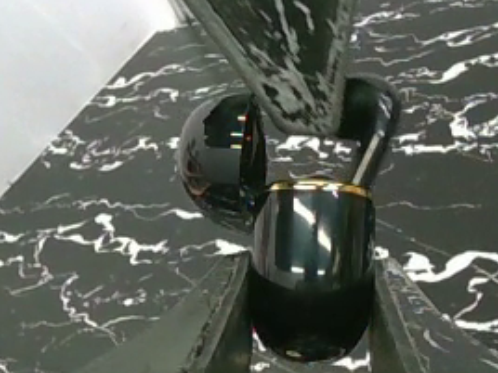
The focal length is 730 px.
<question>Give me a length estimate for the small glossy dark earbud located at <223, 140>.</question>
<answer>It's about 0.024 m long.</answer>
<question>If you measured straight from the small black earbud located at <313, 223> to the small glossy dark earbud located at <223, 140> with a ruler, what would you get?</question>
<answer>That's roughly 0.023 m.</answer>
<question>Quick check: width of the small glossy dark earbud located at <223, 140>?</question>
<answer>0.017 m or so.</answer>
